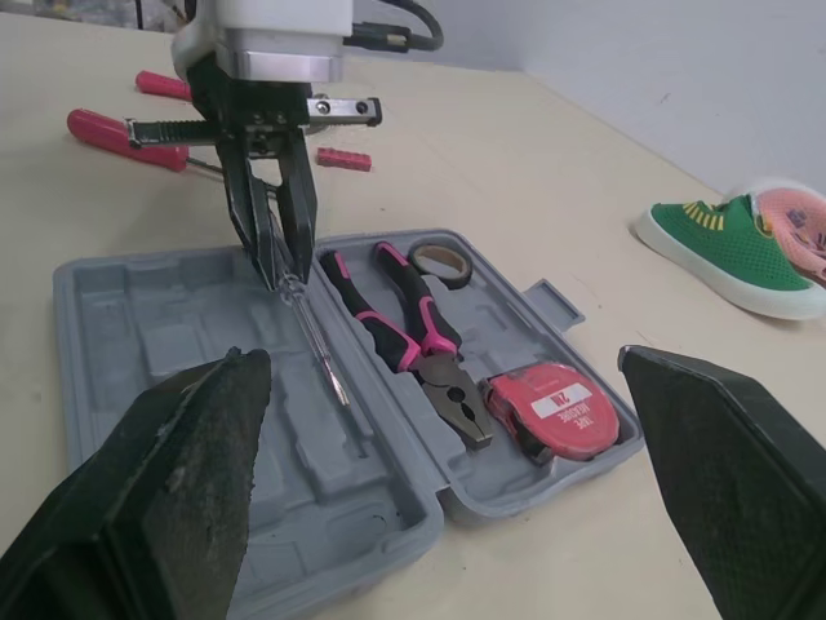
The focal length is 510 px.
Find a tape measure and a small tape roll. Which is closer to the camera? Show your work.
Tape measure: pixel (558, 413), depth ≈ 24.6 cm
Small tape roll: pixel (443, 255), depth ≈ 35.4 cm
Comparison: 24.6 < 35.4
Answer: tape measure
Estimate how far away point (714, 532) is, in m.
0.071
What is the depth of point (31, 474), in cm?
18.7
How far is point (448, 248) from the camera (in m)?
0.356
